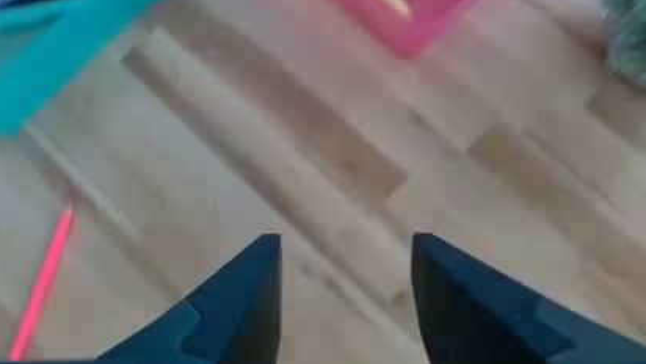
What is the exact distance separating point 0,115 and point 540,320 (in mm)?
391

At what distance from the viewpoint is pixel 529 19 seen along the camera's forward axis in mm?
421

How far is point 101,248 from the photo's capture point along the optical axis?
1.203 feet

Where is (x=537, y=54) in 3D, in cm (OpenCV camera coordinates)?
(17.4, -10.4, 41.5)

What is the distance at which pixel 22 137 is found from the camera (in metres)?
0.382

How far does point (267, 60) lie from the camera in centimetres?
40.4

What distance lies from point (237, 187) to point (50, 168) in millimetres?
144

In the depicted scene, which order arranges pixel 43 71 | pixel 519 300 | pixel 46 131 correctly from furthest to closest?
pixel 46 131 > pixel 43 71 > pixel 519 300

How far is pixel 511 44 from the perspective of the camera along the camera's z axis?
416mm

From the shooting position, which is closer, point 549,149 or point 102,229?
point 102,229

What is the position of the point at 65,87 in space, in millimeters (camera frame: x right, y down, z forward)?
(-205, -75, 392)

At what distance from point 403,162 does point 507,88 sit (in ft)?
0.344

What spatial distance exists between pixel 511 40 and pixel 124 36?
316 mm

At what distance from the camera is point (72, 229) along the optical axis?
368mm

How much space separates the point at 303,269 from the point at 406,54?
0.186 m

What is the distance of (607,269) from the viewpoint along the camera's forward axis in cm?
37.9

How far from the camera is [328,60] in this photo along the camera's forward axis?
406mm

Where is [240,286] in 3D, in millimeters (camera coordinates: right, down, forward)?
(-13, 16, 80)

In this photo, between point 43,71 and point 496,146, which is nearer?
point 43,71

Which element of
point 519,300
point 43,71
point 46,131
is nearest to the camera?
point 519,300

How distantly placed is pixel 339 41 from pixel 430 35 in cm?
7.4

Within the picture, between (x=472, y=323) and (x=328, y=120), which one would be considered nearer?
(x=472, y=323)

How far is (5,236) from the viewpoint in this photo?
14.37 inches
